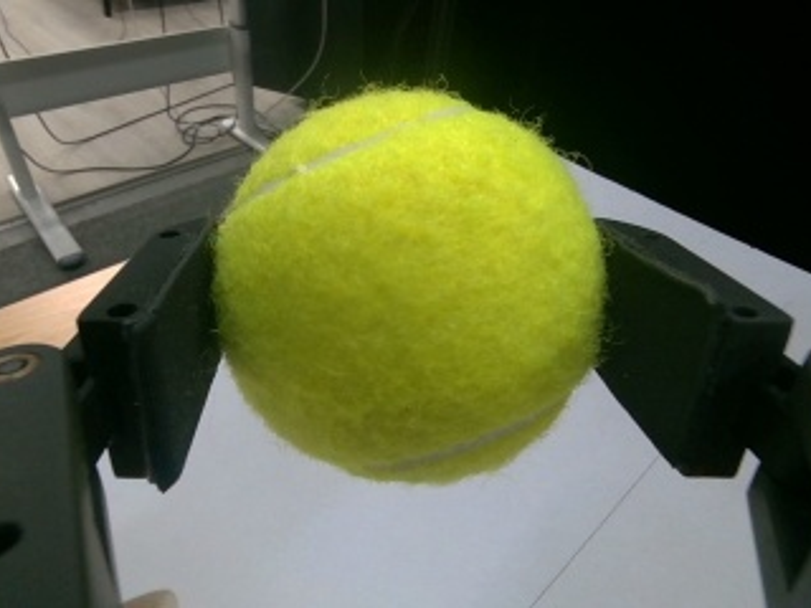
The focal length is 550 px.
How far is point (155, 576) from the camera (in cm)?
26.4
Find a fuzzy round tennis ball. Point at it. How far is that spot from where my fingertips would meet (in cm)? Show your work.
Where the fingertips would meet: pixel (391, 280), depth ≈ 10.8 cm
Fuzzy round tennis ball: pixel (406, 282), depth ≈ 8.1 cm
Forward = object depth - fingertip depth = 8.1 - 10.8 = -2.7 cm
Right of the fingertips ≈ 0.1 cm
Down from the fingertips ≈ 0.1 cm
Total distance = sqrt(forward^2 + right^2 + down^2) = sqrt((-2.7)^2 + 0.1^2 + 0.1^2) = 2.7 cm
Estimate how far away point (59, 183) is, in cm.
178.1
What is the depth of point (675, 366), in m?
0.083
